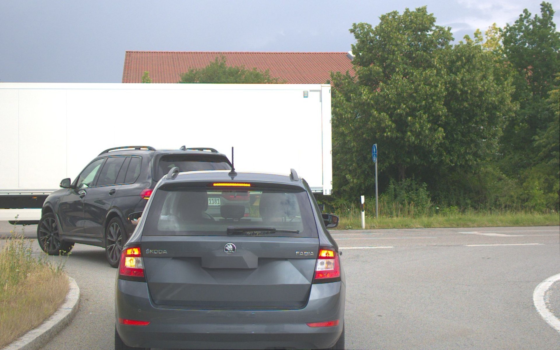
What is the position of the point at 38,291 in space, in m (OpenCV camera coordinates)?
(-2.58, 1.28, 10.78)

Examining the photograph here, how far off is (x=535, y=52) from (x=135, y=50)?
97.2ft

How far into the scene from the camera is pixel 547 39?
47678 mm

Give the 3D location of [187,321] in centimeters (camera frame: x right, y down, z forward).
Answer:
(-58, 95, 640)

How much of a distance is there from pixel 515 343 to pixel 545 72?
38891mm

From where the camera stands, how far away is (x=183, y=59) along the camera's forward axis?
64.1 meters

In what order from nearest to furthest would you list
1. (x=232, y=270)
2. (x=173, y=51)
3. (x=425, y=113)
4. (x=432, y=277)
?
(x=232, y=270) < (x=432, y=277) < (x=425, y=113) < (x=173, y=51)

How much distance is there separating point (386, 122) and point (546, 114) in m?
11.3

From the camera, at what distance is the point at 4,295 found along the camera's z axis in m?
9.90

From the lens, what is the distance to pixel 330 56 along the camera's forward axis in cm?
6711

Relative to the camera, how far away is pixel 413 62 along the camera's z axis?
131 ft

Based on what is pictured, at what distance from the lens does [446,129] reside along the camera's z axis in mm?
39591

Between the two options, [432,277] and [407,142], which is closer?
[432,277]

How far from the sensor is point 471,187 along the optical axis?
43666mm

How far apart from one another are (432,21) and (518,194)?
8.29m

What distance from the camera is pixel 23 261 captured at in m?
11.8

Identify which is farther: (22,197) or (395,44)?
(395,44)

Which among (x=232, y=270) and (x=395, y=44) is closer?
(x=232, y=270)

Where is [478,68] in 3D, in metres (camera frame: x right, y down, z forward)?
(7.72, -3.94, 38.48)

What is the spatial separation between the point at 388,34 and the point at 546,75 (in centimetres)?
1228

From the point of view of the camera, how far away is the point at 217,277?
6492mm

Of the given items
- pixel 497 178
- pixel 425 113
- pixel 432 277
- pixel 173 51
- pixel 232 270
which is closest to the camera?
pixel 232 270

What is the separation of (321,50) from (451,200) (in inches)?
1116
